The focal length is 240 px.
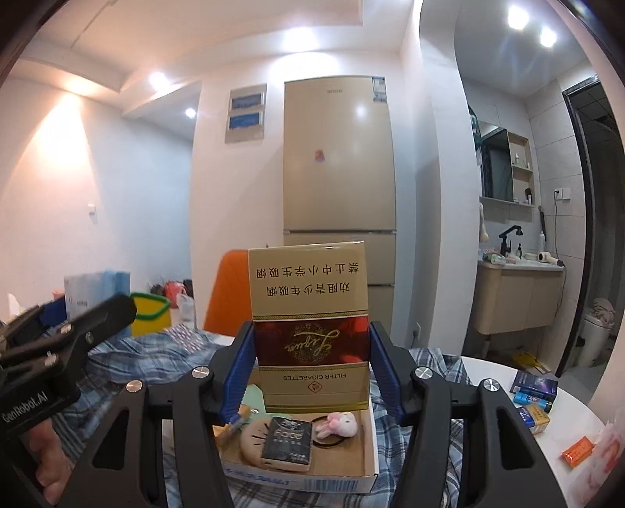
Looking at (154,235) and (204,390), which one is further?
(154,235)

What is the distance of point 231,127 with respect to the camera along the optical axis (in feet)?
5.148

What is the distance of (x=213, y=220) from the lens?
5.592 feet

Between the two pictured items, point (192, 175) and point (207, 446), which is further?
point (192, 175)

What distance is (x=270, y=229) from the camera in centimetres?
164.9

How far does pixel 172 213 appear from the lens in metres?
2.868

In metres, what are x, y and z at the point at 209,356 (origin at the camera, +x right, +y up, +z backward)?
(-0.203, -0.184, -0.419)

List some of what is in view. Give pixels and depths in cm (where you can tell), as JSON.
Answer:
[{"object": "worktop", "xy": [488, 375]}, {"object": "washbasin nook", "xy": [520, 270]}, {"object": "cigarette carton", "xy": [311, 324], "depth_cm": 10.6}]

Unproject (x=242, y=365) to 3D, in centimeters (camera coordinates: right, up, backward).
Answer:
(-2.8, -4.1, -8.7)

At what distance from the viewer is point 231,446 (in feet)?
0.701

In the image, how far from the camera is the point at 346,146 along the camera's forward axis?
1.008 meters

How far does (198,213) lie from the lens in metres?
1.715

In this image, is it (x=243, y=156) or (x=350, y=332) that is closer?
(x=350, y=332)

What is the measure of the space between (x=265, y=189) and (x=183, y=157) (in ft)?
7.547

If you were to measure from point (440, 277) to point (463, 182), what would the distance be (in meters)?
0.513

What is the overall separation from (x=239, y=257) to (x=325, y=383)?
0.712 metres

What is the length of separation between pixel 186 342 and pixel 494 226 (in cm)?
192.3

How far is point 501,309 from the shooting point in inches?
41.45
